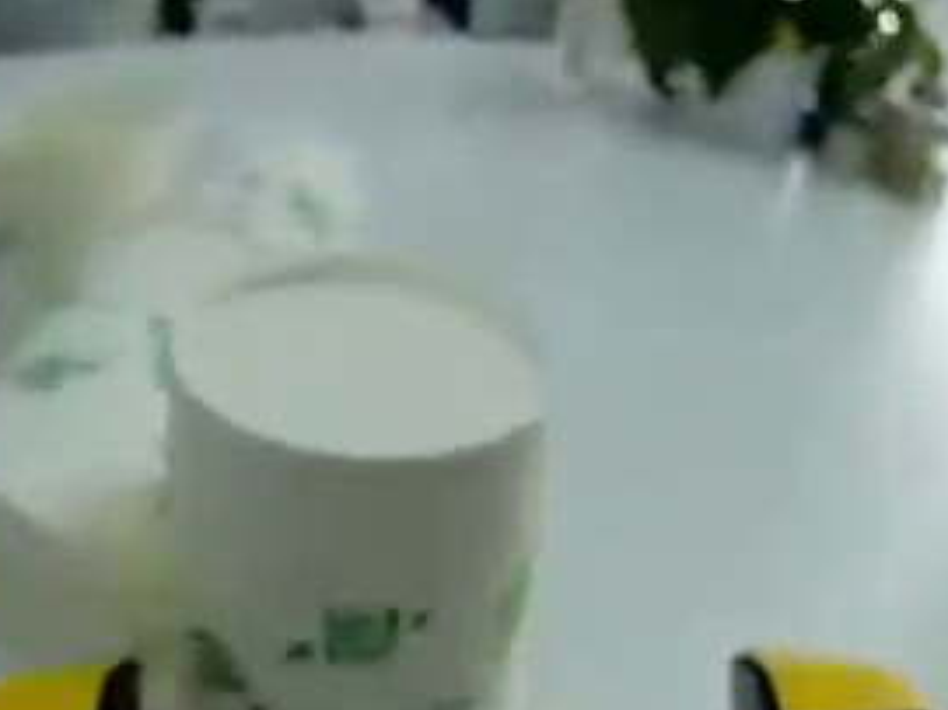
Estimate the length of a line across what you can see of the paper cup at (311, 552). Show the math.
Real span ~ 4.8 cm
Edges: (180, 552), (533, 552)
Span in the image = 533 - 180 = 353 px
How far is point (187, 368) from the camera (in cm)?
8.9
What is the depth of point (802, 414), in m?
0.255
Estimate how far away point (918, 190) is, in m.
0.614
